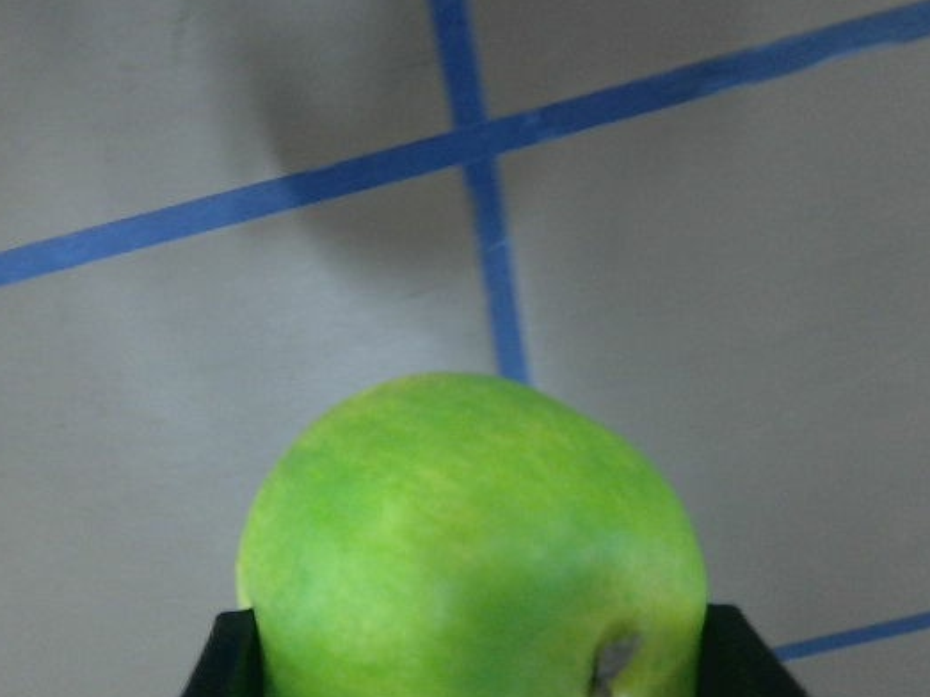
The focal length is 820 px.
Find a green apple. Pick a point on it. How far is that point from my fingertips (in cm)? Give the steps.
Where the fingertips would meet: at (474, 635), depth ≈ 16.0 cm
Green apple: at (470, 575), depth ≈ 13.2 cm
Forward = object depth − fingertip depth = 13.2 − 16.0 = -2.8 cm
Right of the fingertips ≈ -0.3 cm
Down from the fingertips ≈ -2.0 cm
Total distance = √(forward² + right² + down²) = √((-2.8)² + (-0.3)² + (-2.0)²) = 3.5 cm
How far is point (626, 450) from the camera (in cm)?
16.2
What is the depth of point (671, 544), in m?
0.15
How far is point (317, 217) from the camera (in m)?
0.24
